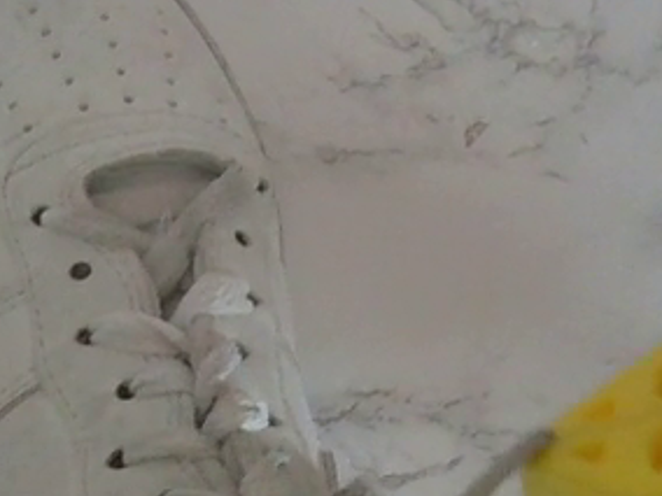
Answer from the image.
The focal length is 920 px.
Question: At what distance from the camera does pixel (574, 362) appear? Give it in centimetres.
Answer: 29.1

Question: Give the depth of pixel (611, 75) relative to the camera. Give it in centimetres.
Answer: 35.5

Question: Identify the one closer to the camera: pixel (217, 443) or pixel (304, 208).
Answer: pixel (217, 443)

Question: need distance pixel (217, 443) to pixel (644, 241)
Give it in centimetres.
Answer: 22.7

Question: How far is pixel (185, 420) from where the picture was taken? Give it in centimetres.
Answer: 14.5

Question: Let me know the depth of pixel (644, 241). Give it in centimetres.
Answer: 32.7

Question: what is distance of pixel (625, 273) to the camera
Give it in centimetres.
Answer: 31.6

